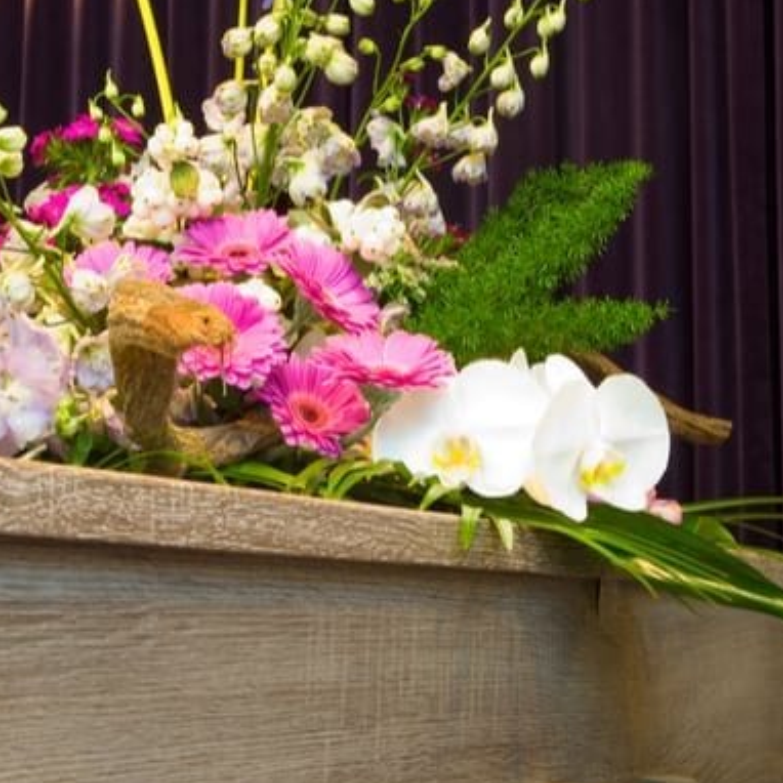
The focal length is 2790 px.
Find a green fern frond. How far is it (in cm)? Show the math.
Pixel: (540, 269)
Edge pixels: (445, 347), (648, 173)
Span in the image = sqrt((648 - 445)**2 + (347 - 173)**2) = 267 px
Real span ~ 20.1 cm
Distance = focal length * real span / span in the image = 2790 * 20.1 / 267 = 210.0 cm
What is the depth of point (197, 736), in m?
1.526
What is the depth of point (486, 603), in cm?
178.5
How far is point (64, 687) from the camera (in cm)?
144.9
